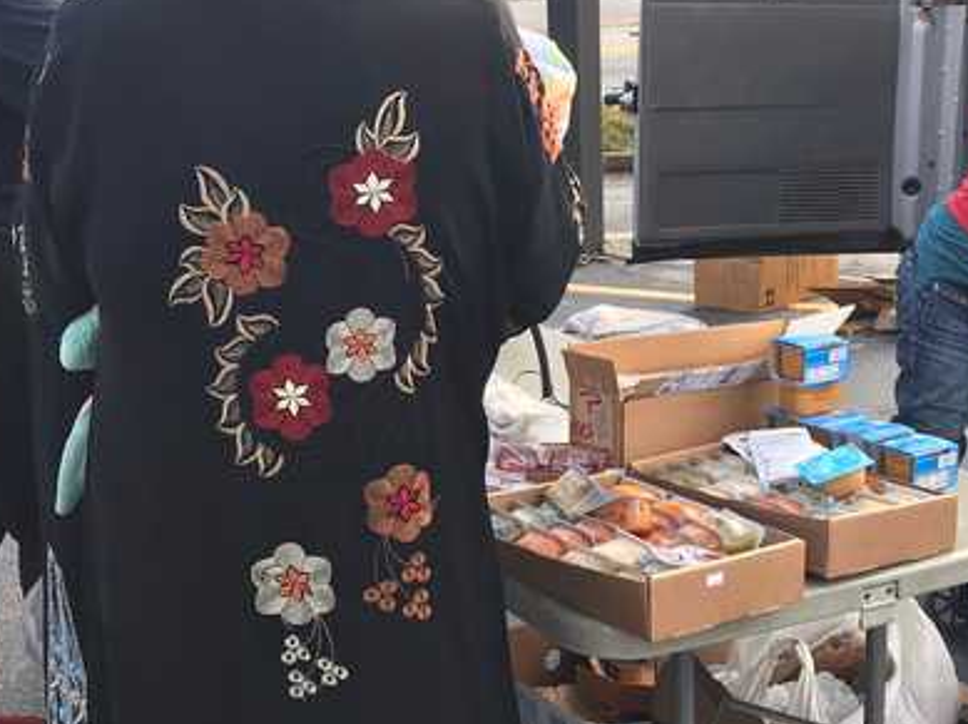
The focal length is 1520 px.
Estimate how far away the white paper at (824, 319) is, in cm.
236.0
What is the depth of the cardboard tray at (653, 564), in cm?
178.4
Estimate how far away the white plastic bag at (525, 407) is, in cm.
257.0
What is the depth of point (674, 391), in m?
2.205
